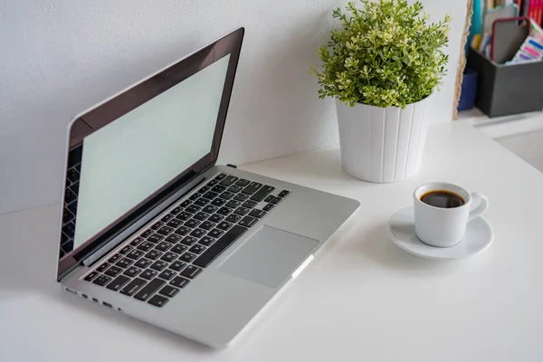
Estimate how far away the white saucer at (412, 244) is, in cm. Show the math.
Endpoints: (388, 226), (492, 242)
True span ≈ 15.2 cm
Span in pixels = √((492 - 388)² + (242 - 226)²) = 105 px
Focal length ≈ 610 px
Distance from the camera = focal length · true span / span in pixels = 610 · 15.2 / 105 = 88.3 cm
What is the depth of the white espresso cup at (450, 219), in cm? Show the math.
Endpoints: (413, 205), (487, 205)
True span ≈ 10.5 cm
Span in pixels = 487 - 413 = 74 px
Distance from the camera = focal length · true span / span in pixels = 610 · 10.5 / 74 = 86.6 cm
